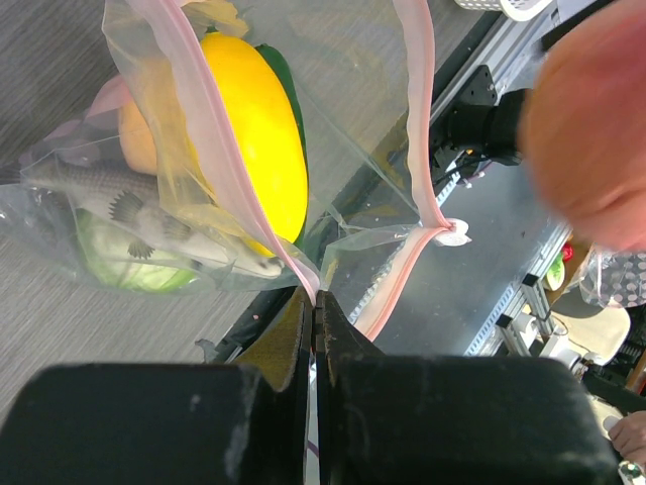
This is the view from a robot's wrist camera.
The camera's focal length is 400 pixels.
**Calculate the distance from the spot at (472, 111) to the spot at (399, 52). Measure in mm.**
137 millimeters.

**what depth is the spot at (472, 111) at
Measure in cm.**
54.3 centimeters.

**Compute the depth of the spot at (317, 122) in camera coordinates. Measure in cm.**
44.6 centimeters.

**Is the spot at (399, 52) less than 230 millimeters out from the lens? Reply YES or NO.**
NO.

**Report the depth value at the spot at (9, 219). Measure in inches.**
11.9 inches.

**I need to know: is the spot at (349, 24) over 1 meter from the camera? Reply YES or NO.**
NO.

